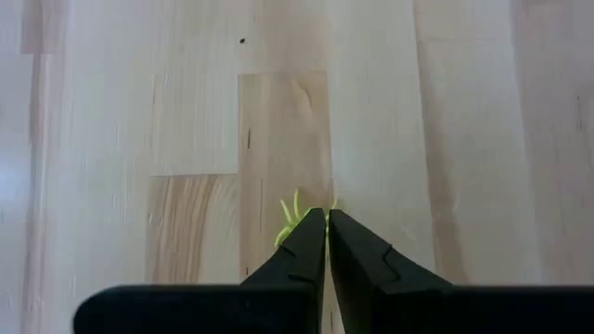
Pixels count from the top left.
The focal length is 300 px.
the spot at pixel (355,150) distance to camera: 5.5 in.
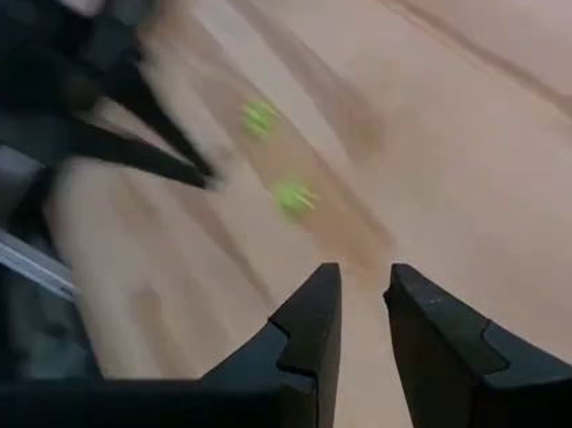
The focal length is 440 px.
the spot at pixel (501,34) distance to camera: 8.3 in.
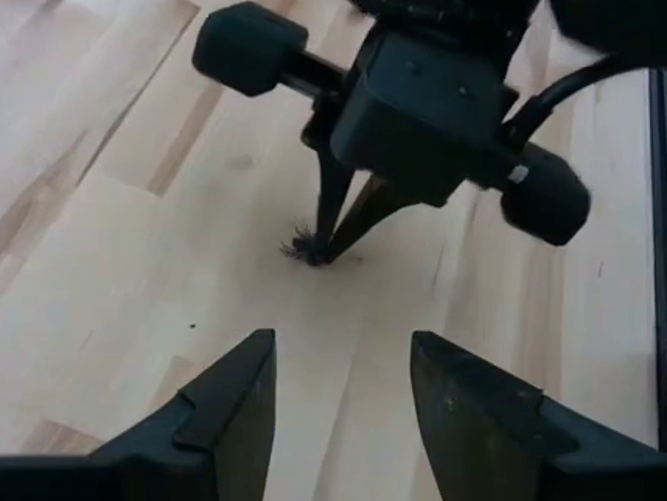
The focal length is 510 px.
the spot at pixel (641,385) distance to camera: 12.5 in.
